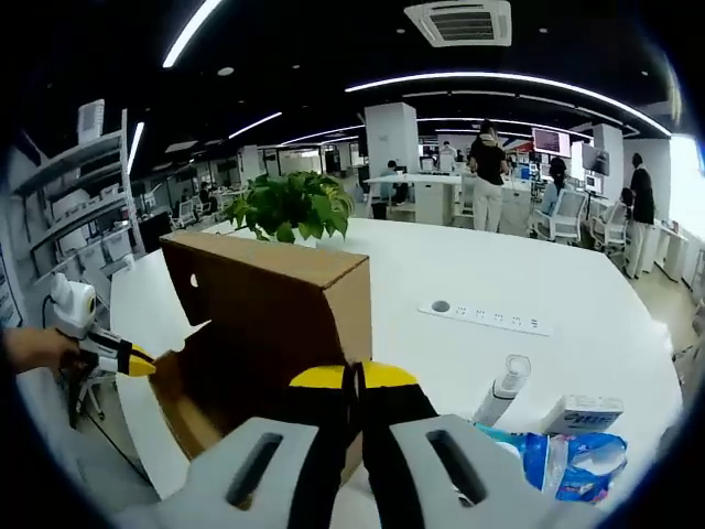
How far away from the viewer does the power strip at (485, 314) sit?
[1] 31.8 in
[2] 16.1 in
[2]
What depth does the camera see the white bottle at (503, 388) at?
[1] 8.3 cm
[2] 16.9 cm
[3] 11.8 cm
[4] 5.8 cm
[2]
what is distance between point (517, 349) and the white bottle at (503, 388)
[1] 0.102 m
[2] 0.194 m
[2]
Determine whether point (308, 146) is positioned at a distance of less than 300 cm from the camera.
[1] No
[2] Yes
[1]
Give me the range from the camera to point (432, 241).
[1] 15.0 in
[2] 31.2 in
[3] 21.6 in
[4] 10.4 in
[2]
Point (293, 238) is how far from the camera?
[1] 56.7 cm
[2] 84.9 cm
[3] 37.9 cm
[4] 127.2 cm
[1]
